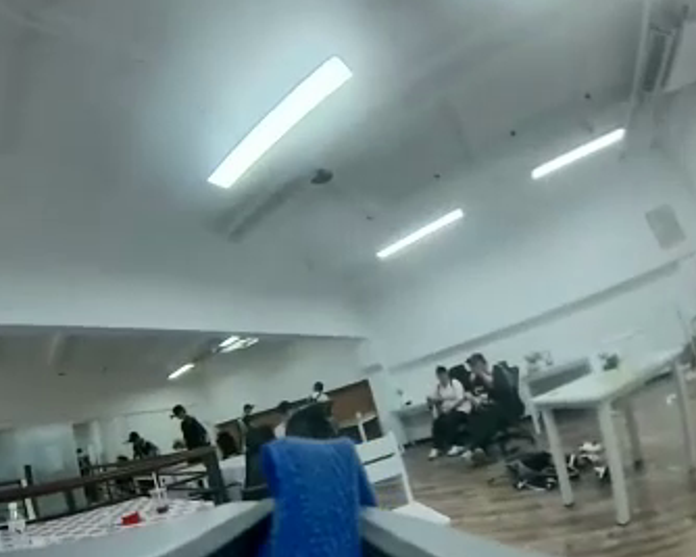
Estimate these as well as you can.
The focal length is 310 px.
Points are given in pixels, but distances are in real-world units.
**Question:** Please estimate how far pixel (x=384, y=286) lies from pixel (x=38, y=220). Tell me briefly.
**Answer:** Looks like 4.98 metres.

**Question:** Can you tell if pixel (x=148, y=332) is closer to the camera than pixel (x=519, y=240)?
**Answer:** yes

**Question:** What's the camera's distance to pixel (x=38, y=220)? Tell me briefly.
**Answer:** I'd estimate 1.98 metres.

